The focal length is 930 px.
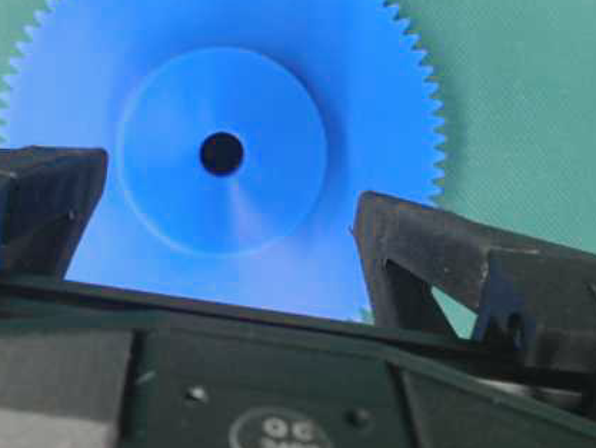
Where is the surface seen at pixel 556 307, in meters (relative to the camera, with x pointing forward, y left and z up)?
(0.123, -0.034, -0.011)

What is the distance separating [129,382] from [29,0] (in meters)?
0.18

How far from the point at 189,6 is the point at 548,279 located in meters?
0.14

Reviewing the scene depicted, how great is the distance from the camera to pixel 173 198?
23.8 centimetres

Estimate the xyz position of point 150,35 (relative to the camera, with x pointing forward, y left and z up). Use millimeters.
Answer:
(237, 38, 48)

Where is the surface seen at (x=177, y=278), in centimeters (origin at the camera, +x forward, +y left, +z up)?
(24.9, 3.2, -1.5)

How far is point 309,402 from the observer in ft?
0.30

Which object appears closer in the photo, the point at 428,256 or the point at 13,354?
the point at 13,354

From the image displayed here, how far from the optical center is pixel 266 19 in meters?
0.24

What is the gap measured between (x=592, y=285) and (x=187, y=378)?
6.4 cm

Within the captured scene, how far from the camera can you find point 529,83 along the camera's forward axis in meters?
0.26

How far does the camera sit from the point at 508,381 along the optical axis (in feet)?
0.41

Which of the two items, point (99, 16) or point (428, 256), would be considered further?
point (99, 16)

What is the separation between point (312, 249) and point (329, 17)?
6.1 cm

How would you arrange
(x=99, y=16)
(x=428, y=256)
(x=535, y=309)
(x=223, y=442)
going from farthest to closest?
(x=99, y=16), (x=428, y=256), (x=535, y=309), (x=223, y=442)

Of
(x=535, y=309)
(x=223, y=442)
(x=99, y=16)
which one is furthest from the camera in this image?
(x=99, y=16)

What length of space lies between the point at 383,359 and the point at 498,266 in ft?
0.12

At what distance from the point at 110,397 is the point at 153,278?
0.532 ft

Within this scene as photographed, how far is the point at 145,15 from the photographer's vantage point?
236mm

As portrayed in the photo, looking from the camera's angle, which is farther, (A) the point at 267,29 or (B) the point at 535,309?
(A) the point at 267,29

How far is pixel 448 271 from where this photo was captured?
15.0cm

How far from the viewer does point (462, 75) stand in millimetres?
260

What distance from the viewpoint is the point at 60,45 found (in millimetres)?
237
